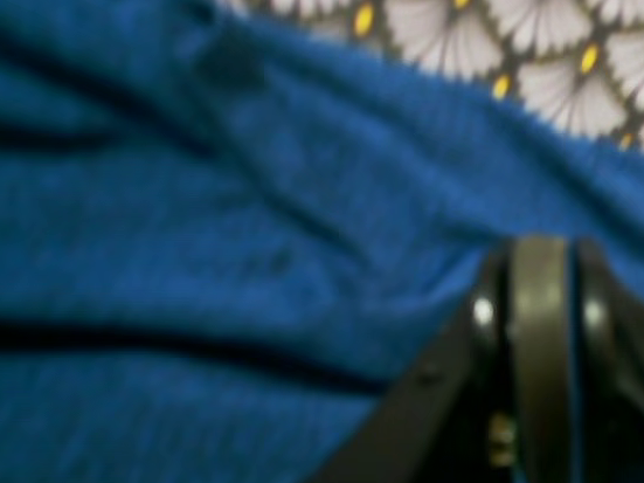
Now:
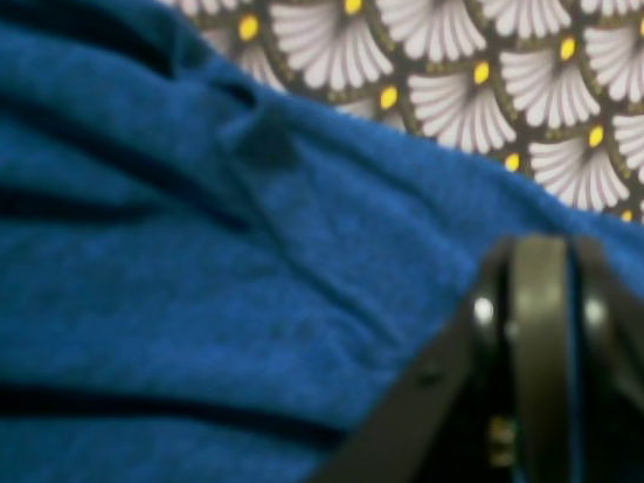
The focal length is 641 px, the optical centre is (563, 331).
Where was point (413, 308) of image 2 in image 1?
[399, 239]
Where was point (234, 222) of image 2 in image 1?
[199, 147]
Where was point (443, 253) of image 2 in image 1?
[429, 182]
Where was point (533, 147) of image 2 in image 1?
[522, 71]
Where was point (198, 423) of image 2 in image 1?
[170, 361]
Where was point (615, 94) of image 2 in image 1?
[607, 13]
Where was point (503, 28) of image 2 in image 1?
out of view
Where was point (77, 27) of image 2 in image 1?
out of view
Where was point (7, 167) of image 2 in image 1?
out of view
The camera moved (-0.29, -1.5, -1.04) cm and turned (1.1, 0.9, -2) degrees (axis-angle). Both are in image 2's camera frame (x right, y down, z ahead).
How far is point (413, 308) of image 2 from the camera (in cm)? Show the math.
Match in image 1: (399, 239)
Lens distortion: small
Without the rotation = (399, 239) rotated by (-1.1, -0.9, 2) degrees = (392, 245)
Parallax in y = 245 - 308 = -63 px
Pixels from centre = 245 - 331 = -86 px
Depth = (focal length * move down - pixels from centre * move ahead) / parallax = (641 * (-1.5) - (-86) * (-1.04)) / (-63) = (-961.5 - 89.44) / (-63) = -1050.94 / (-63) = 16.7 cm
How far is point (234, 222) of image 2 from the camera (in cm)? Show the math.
Match in image 1: (199, 147)
Lens distortion: small
Without the rotation = (199, 147) rotated by (-1.1, -0.9, 2) degrees = (194, 146)
Parallax in y = 146 - 222 = -76 px
Pixels from centre = 146 - 331 = -185 px
Depth = (focal length * move down - pixels from centre * move ahead) / parallax = (641 * (-1.5) - (-185) * (-1.04)) / (-76) = (-961.5 - 192.4) / (-76) = -1153.9 / (-76) = 15.2 cm
